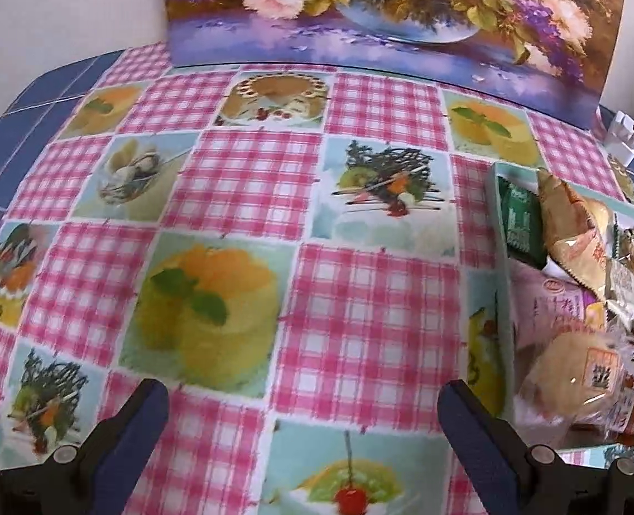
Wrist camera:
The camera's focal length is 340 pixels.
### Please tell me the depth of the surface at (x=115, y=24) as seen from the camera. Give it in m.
0.438

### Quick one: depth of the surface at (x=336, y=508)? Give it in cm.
16.7

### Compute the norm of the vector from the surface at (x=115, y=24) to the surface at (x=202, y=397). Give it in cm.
64.6

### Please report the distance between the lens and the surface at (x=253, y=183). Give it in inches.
11.4

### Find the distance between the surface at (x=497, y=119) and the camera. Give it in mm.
342

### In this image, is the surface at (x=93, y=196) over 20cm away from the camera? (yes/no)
Yes

